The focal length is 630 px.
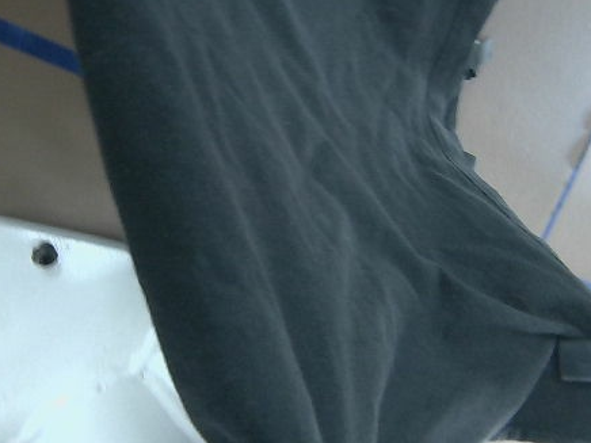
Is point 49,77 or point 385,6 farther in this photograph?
point 385,6

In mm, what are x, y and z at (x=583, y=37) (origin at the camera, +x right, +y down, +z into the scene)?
(256, -164, 563)

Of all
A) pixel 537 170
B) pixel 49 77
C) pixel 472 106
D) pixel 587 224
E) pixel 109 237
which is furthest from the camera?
pixel 587 224

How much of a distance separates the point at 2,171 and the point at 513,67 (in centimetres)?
39.7

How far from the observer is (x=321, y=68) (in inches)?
12.55

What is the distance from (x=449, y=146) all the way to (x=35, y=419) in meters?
0.292

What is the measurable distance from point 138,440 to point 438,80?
0.283 m

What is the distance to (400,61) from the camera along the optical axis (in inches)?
14.95

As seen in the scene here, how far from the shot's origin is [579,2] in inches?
21.23

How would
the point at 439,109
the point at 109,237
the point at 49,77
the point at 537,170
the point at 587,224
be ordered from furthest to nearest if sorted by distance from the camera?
the point at 587,224 → the point at 537,170 → the point at 439,109 → the point at 109,237 → the point at 49,77

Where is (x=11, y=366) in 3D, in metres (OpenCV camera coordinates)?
(-0.145, 0.074, 0.322)

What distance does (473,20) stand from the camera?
41.7cm

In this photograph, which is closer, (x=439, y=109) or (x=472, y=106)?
(x=439, y=109)

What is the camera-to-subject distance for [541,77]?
0.543 meters

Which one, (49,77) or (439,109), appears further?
(439,109)

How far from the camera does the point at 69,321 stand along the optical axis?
0.332 meters

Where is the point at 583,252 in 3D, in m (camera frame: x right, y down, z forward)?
(0.316, 0.034, 0.709)

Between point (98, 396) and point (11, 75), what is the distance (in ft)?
0.608

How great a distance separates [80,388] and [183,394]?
0.194 m

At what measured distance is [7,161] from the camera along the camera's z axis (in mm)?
287

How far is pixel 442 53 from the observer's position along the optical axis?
405 mm

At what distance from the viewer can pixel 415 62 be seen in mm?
390

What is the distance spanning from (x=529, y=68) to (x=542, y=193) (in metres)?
0.137
